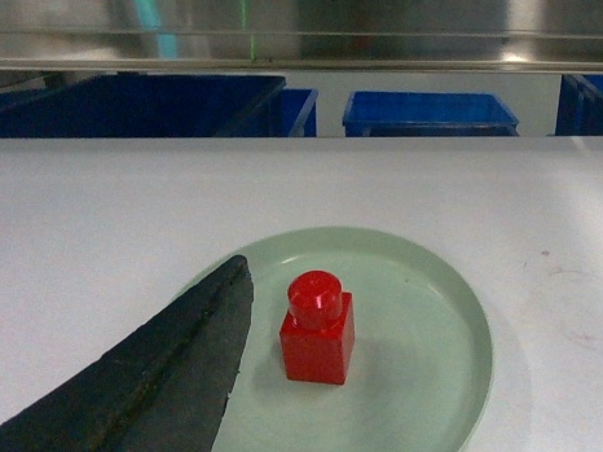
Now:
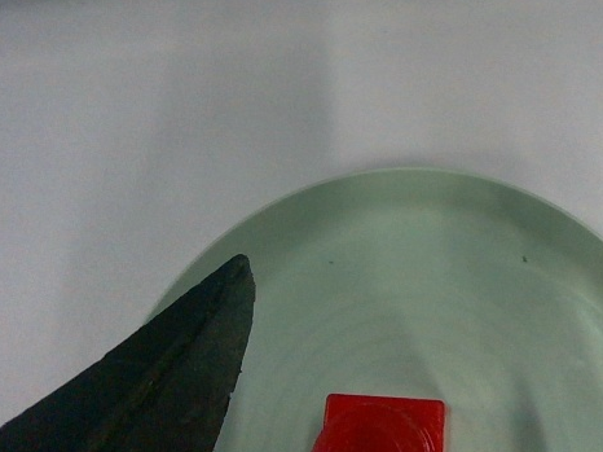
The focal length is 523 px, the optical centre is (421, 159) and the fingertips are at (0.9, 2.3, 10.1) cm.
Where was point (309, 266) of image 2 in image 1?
[286, 274]
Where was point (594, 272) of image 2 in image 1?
[445, 286]
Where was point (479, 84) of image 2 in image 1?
[395, 207]
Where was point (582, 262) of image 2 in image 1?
[439, 280]
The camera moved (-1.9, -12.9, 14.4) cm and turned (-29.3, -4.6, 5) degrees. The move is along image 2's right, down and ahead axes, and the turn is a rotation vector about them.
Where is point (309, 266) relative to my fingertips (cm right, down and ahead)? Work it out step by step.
Same point in image 1: (286, 274)
Lens distortion: small
With the camera's turn undone = (286, 274) rotated by (29.3, 4.6, -5) degrees = (328, 10)
Shift in y = 10 - 266 = -256 px
Pixels from centre = 10 - 159 = -149 px
Depth = (focal length * move down - pixels from centre * move ahead) / shift = (523 * (-12.9) - (-149) * 14.4) / (-256) = (-6746.7 - (-2145.6)) / (-256) = -4601.1 / (-256) = 18.0 cm
Right of the camera = (x - centre x) * depth / focal length = (309 - 421) * 18.0 / 523 = -3.9 cm
Down from the camera = (y - centre y) * depth / focal length = (266 - 159) * 18.0 / 523 = 3.7 cm
From the fingertips = (right, down, depth) - fingertips = (-3.9, 3.7, 18.0) - (0.9, 2.3, 10.1) = (-4.8, 1.4, 7.9) cm
Between the fingers? no
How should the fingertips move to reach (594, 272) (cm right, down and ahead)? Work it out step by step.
Same point in image 1: (445, 286)
Lens distortion: small
With the camera's turn undone = (445, 286) rotated by (29.3, 4.6, -5) degrees = (488, 8)
Shift in y = 8 - 272 = -264 px
Pixels from centre = 8 - 159 = -151 px
Depth = (focal length * move down - pixels from centre * move ahead) / shift = (523 * (-12.9) - (-151) * 14.4) / (-264) = (-6746.7 - (-2174.4)) / (-264) = -4572.3 / (-264) = 17.3 cm
Right of the camera = (x - centre x) * depth / focal length = (594 - 421) * 17.3 / 523 = 5.7 cm
Down from the camera = (y - centre y) * depth / focal length = (272 - 159) * 17.3 / 523 = 3.7 cm
From the fingertips = (right, down, depth) - fingertips = (5.7, 3.7, 17.3) - (0.9, 2.3, 10.1) = (4.8, 1.4, 7.2) cm
Between the fingers? no
